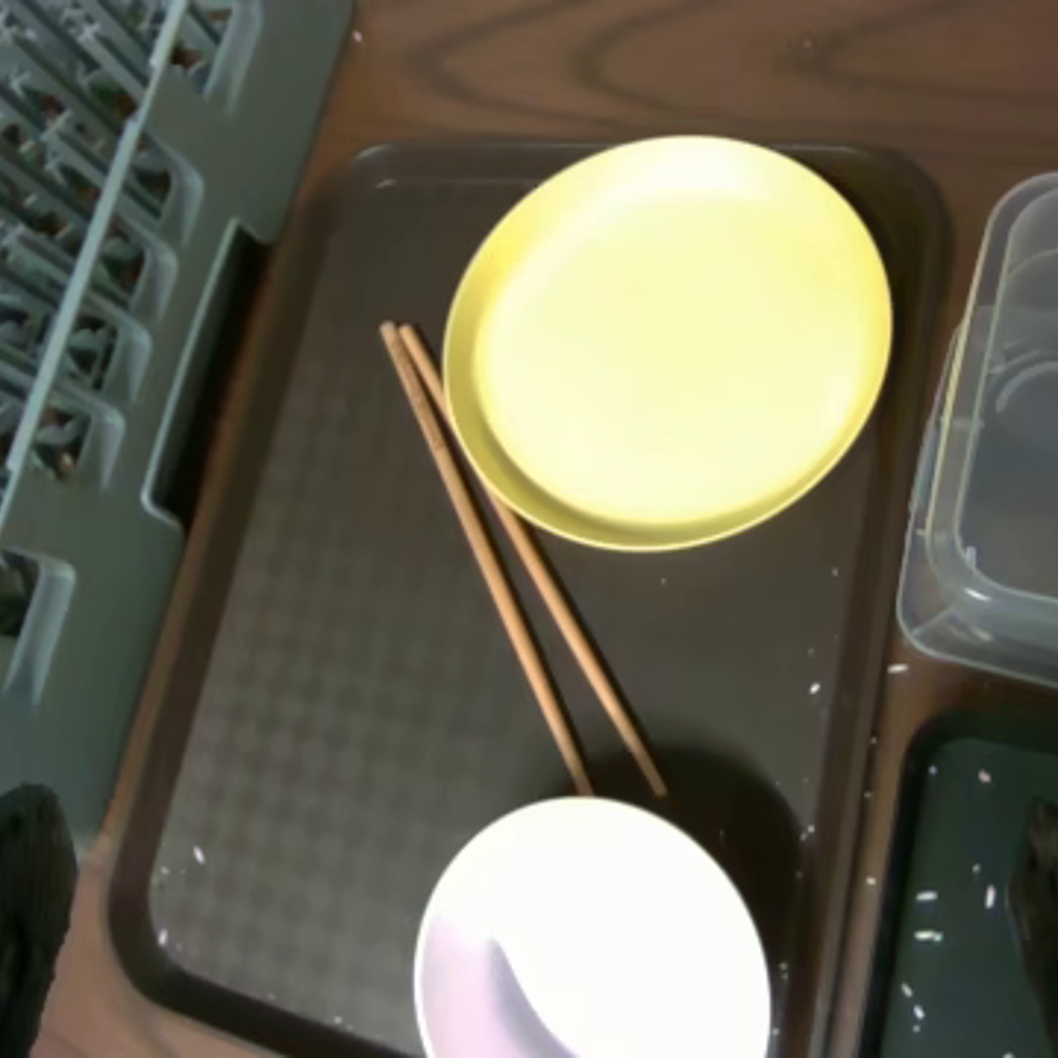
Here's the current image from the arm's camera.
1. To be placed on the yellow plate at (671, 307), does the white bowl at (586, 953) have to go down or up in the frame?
Up
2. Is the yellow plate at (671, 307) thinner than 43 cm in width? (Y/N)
Y
